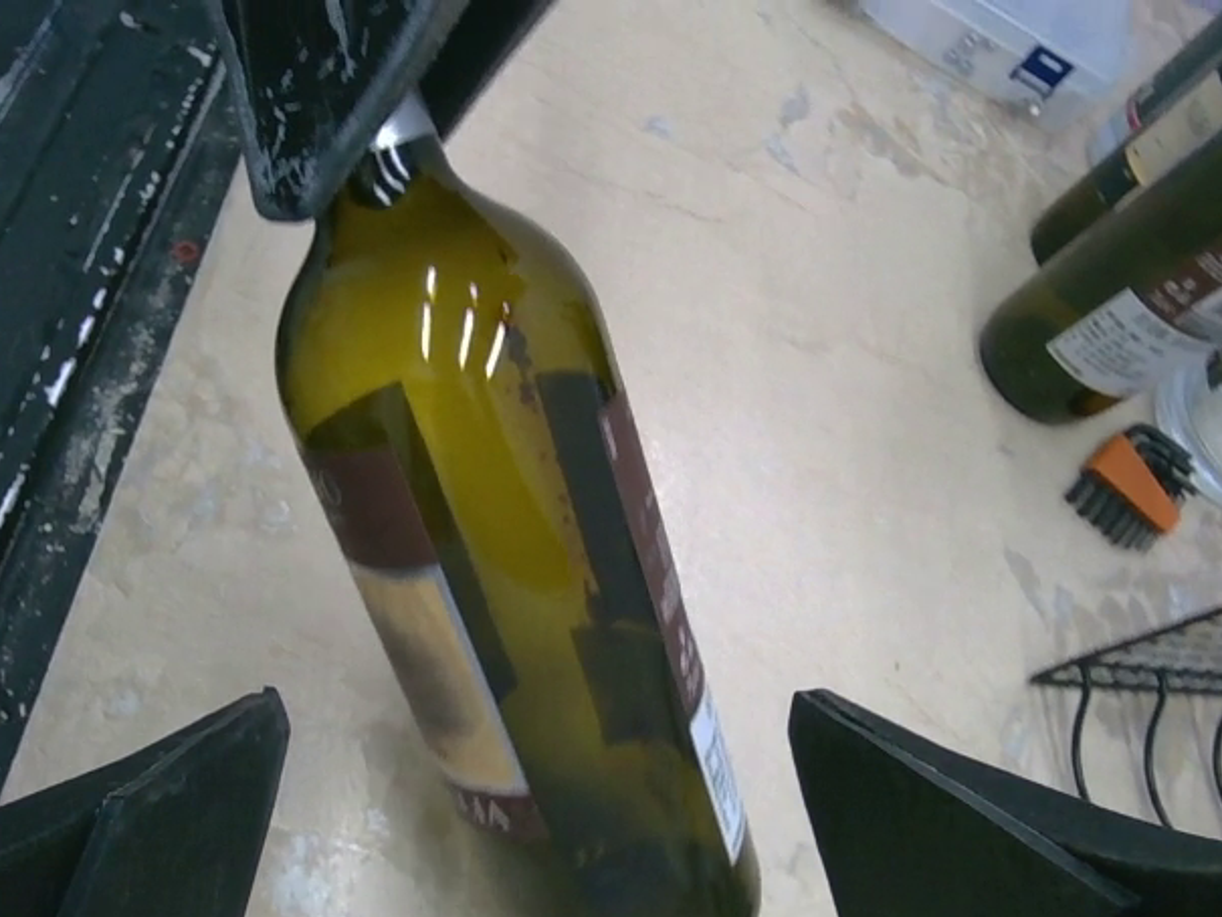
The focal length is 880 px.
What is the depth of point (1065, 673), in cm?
37.6
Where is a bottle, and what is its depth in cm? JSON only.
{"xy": [443, 354], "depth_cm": 16.5}
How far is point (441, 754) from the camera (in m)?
0.20
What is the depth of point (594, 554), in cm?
18.1
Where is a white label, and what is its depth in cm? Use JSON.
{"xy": [1122, 348], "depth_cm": 37.9}
